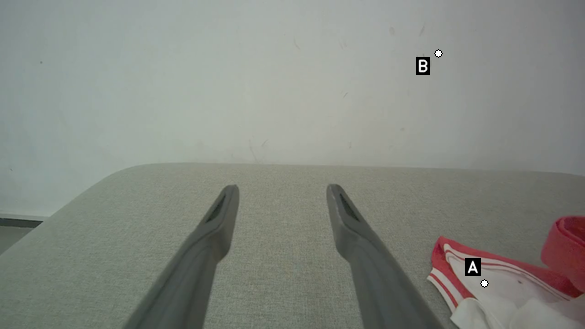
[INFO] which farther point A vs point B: Point B
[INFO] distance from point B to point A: 18.2 inches
